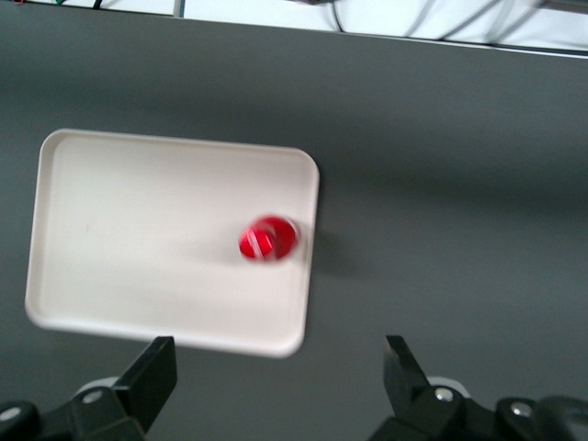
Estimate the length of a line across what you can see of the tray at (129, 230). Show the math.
Actual span ≈ 38.0 cm
Edge pixels: (33, 227), (311, 255)
Span in pixels = √((311 − 33)² + (255 − 227)²) = 279 px
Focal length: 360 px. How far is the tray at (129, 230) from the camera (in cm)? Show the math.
Distance = focal length × actual span ÷ span in pixels = 360 × 38.0 ÷ 279 = 49.0 cm
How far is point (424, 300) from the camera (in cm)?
45.3
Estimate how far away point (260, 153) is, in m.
0.464
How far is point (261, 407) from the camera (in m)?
0.460
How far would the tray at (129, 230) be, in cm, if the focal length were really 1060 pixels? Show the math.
Distance = focal length × actual span ÷ span in pixels = 1060 × 38.0 ÷ 279 = 144.4 cm
